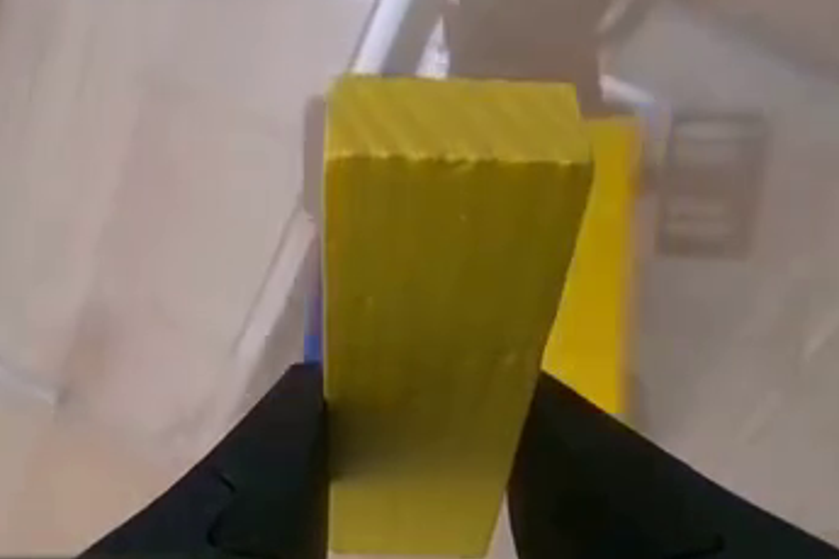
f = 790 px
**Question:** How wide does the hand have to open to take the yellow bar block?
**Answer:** 2.2 cm

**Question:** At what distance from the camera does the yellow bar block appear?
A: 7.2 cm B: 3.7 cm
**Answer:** A

